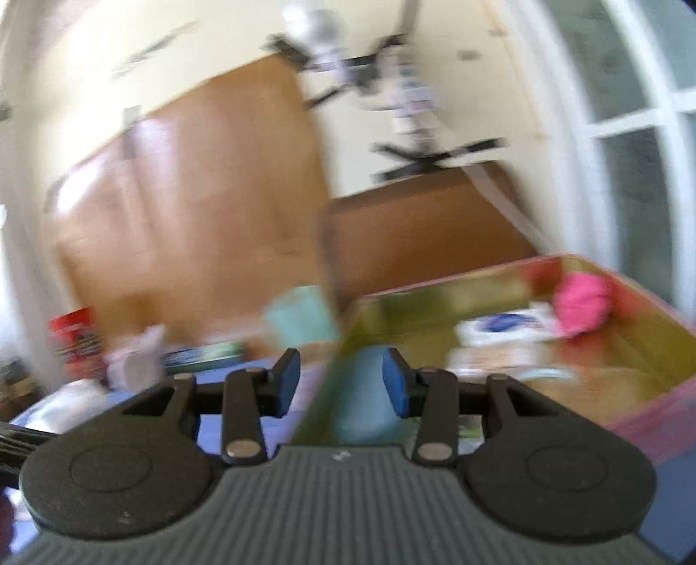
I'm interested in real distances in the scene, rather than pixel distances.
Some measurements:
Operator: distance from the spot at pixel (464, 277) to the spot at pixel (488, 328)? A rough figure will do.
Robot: Approximately 12 cm.
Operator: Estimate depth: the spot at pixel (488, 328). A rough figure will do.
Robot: Looks like 32 cm.
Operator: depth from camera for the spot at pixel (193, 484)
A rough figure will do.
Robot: 4 cm or so.
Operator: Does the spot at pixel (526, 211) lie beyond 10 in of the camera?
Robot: yes
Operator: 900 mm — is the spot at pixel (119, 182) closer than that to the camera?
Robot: yes
